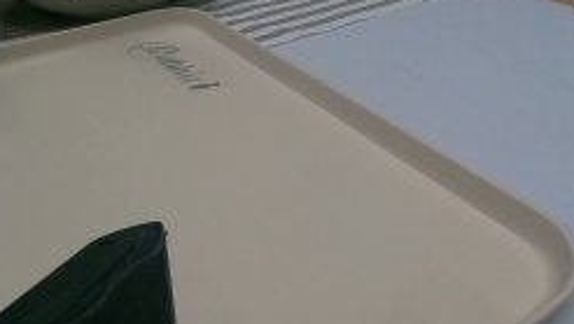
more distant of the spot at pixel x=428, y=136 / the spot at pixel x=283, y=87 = the spot at pixel x=283, y=87
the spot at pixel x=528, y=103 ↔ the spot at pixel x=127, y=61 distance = 0.274 metres
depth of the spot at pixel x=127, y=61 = 0.382 metres
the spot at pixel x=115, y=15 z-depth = 0.454 metres
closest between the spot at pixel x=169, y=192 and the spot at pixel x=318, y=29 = the spot at pixel x=169, y=192
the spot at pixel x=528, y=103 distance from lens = 0.299 metres
